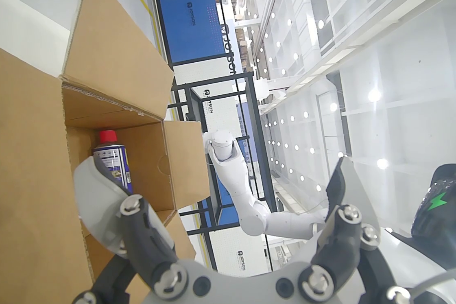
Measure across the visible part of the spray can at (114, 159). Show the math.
Actual span ~ 13.8 cm
Opposite edges: (99, 134), (131, 186)
Span in pixels = sqrt((131 - 99)**2 + (186 - 134)**2) = 61 px
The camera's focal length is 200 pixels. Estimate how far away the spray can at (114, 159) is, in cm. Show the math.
Depth = focal length * actual span / span in pixels = 200 * 13.8 / 61 = 45.2 cm
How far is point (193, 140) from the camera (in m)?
0.567
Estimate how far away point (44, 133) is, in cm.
15.4
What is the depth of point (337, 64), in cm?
499.5
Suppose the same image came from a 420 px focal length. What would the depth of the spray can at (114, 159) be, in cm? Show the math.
Depth = focal length * actual span / span in pixels = 420 * 13.8 / 61 = 95.0 cm
